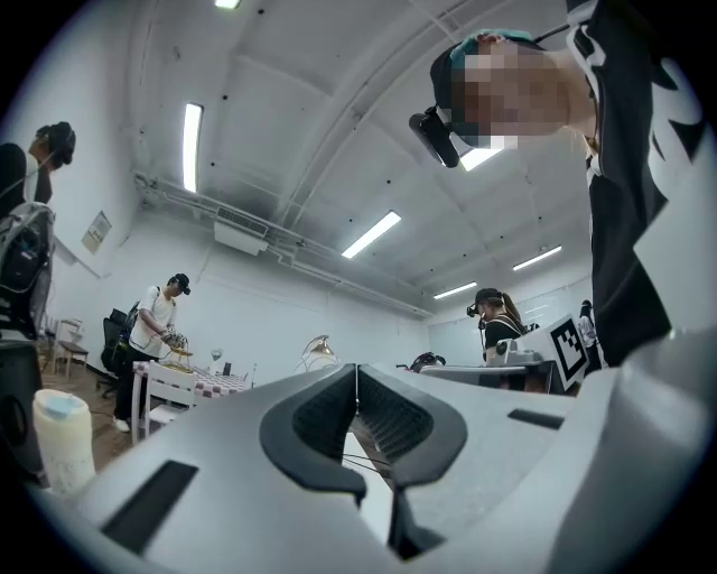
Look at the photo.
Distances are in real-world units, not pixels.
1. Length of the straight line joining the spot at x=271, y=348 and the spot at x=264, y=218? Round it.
99 in
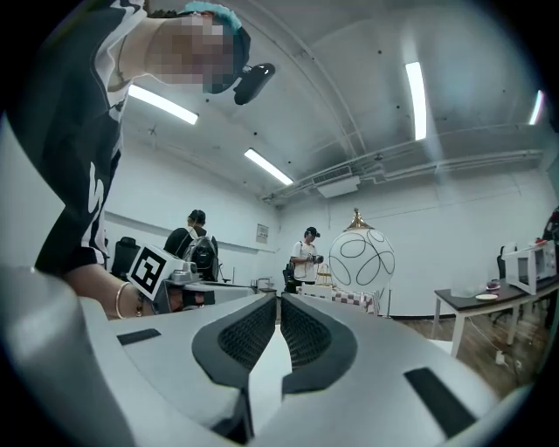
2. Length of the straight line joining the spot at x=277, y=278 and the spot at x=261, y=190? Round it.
110 in
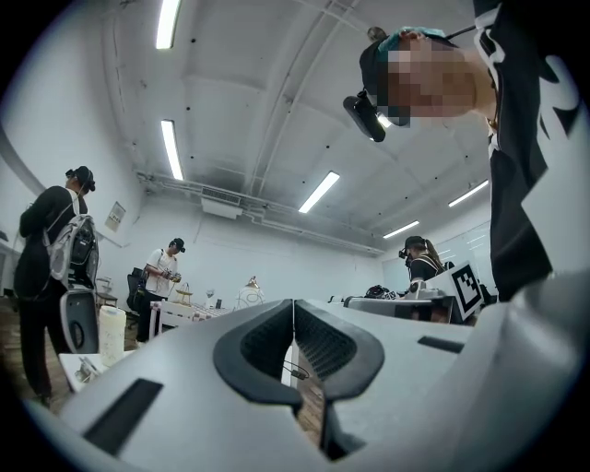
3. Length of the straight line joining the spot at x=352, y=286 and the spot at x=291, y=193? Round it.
145 in
